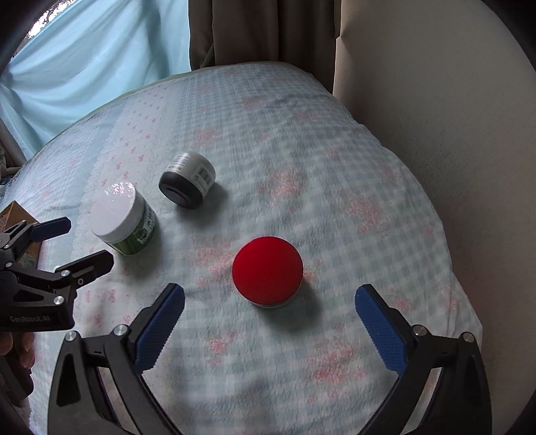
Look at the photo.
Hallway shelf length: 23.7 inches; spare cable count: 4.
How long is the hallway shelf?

23.7 inches

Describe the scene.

Three round containers stand apart from each other on a pale, flower-patterned cloth: one with a red top, one with a white top and green on its side, and a dark one with a white label. Two dark rounded gripper tips reach in from the bottom, and a black mechanical device is at the left. Curtains hang behind the table.

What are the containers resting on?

The containers are on a table covered with a pale floral cloth.

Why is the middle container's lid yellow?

It isn't yellow; it's red.

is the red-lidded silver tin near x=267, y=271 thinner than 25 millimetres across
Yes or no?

no

